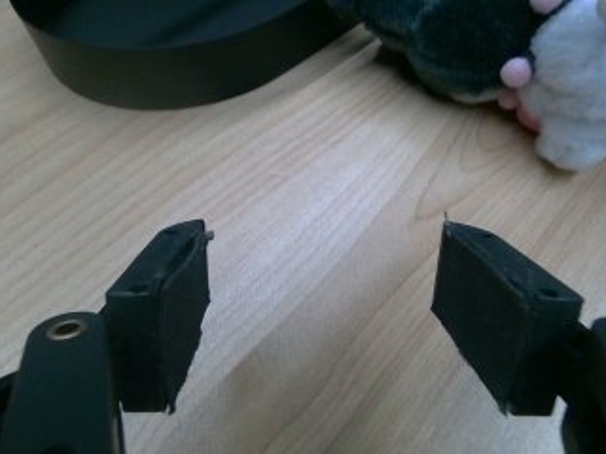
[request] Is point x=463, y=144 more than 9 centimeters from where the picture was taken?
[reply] Yes.
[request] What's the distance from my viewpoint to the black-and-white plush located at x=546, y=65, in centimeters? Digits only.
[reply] 14.4
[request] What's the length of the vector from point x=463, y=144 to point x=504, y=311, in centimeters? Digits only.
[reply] 11.1
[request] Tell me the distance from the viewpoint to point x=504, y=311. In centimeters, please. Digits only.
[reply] 7.5
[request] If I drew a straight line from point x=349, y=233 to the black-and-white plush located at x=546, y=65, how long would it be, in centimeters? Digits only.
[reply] 8.9
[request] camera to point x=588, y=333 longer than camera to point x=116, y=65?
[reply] No.
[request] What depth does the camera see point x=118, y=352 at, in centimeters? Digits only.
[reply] 6.8
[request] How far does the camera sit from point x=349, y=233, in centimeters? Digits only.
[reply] 14.6
